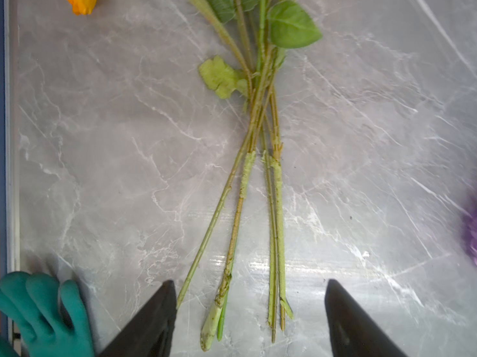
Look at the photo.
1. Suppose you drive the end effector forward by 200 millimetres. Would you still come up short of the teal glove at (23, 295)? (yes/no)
No
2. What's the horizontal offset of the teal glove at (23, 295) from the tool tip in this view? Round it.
Estimate: 24 centimetres left.
